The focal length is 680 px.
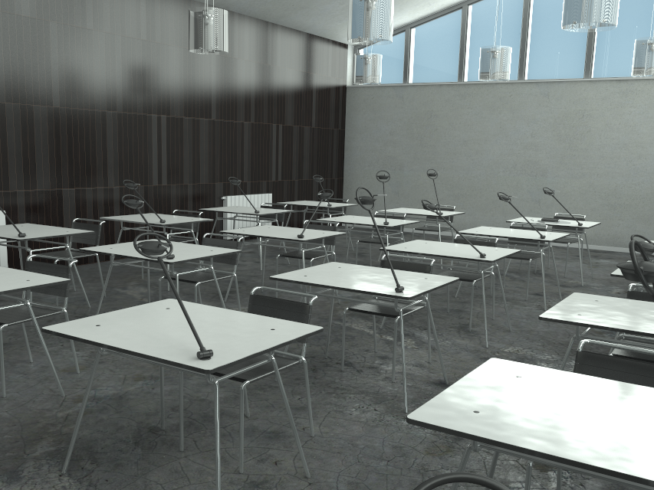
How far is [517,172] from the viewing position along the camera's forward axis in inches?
422

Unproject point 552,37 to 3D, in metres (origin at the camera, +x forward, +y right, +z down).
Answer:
(10.48, 3.51, -3.23)

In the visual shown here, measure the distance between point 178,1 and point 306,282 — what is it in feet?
20.3

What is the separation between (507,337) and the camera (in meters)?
5.17

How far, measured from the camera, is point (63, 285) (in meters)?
4.06

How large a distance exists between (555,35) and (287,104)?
14.2 ft

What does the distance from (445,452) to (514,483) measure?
0.38 m

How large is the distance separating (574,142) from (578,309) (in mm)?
7620

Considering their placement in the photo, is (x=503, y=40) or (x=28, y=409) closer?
(x=28, y=409)

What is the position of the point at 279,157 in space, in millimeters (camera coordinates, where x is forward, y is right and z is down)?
(10769, -747, -1386)

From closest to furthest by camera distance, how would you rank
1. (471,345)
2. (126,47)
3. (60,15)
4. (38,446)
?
1. (38,446)
2. (471,345)
3. (60,15)
4. (126,47)

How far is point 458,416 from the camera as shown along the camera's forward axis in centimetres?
191

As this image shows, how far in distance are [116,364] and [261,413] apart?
124 cm

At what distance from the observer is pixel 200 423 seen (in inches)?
136

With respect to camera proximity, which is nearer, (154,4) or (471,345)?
(471,345)

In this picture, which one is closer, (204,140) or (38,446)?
(38,446)

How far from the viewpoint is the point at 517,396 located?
2.08 m

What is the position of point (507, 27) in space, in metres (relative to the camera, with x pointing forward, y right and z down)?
(10.85, 2.90, -3.49)

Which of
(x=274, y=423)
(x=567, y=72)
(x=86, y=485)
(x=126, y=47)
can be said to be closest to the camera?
(x=86, y=485)

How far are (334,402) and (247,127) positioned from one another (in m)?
6.89

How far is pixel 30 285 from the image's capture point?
3.53 metres

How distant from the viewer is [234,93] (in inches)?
383

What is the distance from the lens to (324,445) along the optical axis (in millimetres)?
3230
